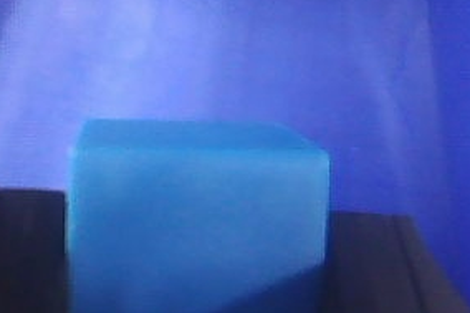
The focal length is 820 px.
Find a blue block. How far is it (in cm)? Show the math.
Position in the image: (197, 224)
Edges: (70, 261), (321, 261)
Size in pixels = 321 - 70 = 251 px
Physical size: about 3.1 cm
Distance = focal length * physical size / size in pixels = 820 * 3.1 / 251 = 10.1 cm
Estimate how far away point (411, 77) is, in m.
0.52
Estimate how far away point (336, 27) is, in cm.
54.8
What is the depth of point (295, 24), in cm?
54.5
